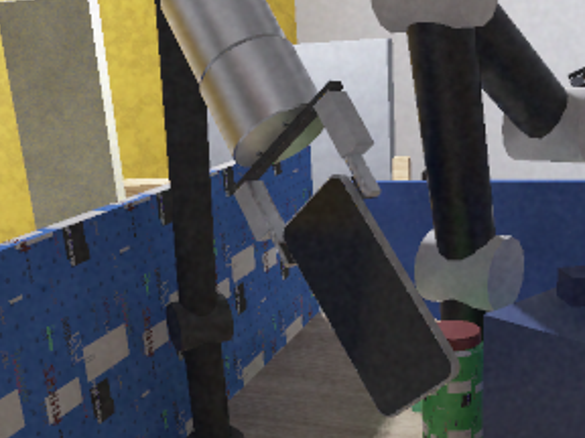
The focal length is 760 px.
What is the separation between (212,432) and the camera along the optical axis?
2.842 feet

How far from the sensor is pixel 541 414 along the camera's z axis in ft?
2.539

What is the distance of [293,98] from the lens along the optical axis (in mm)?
525

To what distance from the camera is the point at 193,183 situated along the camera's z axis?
2.571ft

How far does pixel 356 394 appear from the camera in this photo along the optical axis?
1.057 metres

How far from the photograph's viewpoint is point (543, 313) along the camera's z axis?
80.8cm
